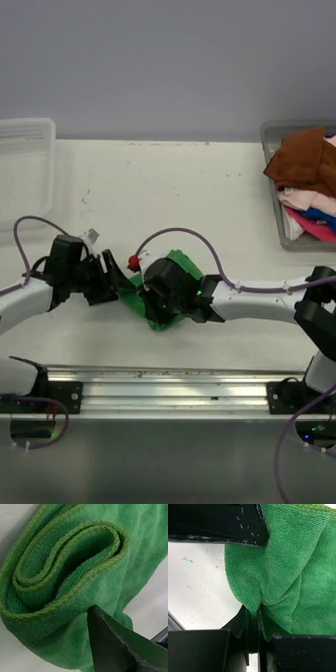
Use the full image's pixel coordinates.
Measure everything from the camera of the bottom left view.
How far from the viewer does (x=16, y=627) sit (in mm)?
135

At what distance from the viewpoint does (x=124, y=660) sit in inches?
3.45

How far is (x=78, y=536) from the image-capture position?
147 millimetres

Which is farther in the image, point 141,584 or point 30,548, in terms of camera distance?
point 141,584

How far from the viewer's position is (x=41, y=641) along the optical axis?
14.3 centimetres

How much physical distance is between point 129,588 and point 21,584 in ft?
0.449

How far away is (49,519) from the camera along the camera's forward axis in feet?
0.504

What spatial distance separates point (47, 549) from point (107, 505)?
57 mm

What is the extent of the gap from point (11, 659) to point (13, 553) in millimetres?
90

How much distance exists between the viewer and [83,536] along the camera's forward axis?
0.148 m

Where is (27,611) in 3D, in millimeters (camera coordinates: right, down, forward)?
(-32, 13, 148)

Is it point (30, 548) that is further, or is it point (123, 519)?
point (123, 519)

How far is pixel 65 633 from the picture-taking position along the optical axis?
15.1 cm

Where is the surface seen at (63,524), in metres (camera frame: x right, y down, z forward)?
(-0.012, -0.037, 0.151)

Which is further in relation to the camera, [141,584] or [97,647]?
[141,584]

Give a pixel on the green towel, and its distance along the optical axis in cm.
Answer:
[101,542], 15.6 cm

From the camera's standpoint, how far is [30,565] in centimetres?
14.5

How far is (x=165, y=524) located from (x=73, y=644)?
0.156 m
